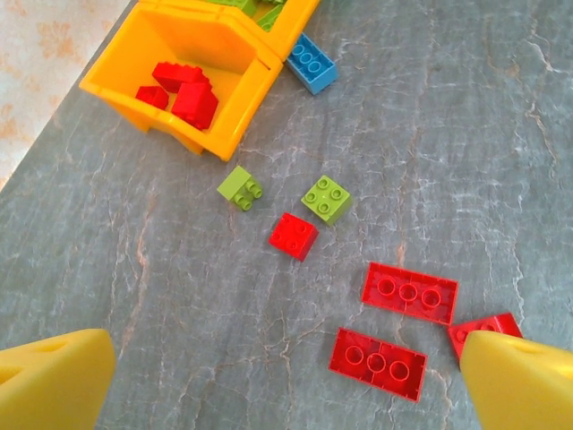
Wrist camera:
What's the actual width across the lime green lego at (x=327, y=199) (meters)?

Around 0.036 meters.

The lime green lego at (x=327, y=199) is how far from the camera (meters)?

Around 0.307 meters.

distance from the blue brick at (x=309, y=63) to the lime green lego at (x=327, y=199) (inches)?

Around 6.0 inches.

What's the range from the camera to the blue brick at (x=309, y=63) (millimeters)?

Around 360 millimeters.

